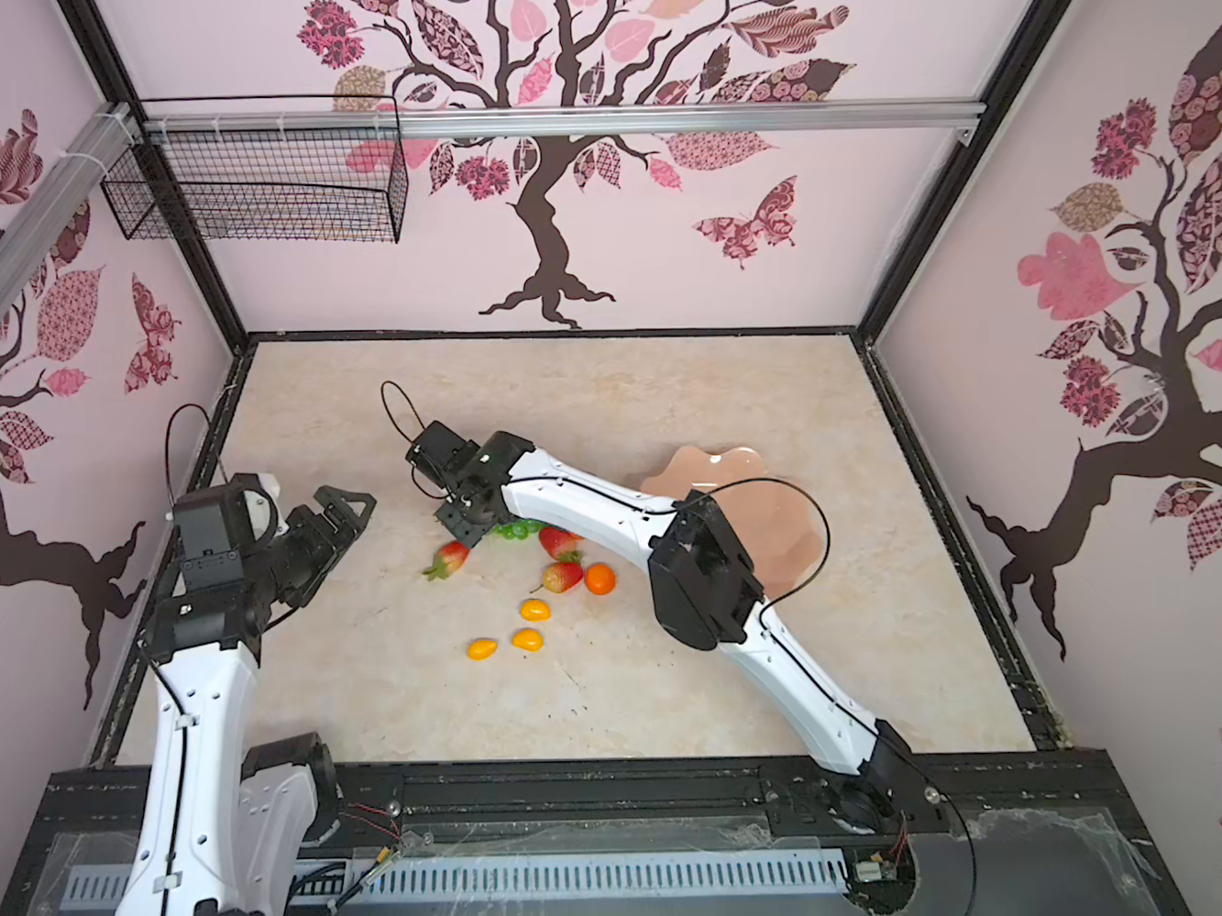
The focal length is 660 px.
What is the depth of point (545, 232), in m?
1.123
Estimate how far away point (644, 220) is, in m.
1.113
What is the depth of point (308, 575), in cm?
68.4
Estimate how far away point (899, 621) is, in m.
0.899
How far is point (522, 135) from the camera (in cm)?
98.5
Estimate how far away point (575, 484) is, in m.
0.661
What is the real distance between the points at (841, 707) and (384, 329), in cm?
95.5
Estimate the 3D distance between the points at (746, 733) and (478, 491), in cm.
45.8
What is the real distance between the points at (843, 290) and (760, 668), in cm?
84.8
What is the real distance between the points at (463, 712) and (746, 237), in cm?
87.0
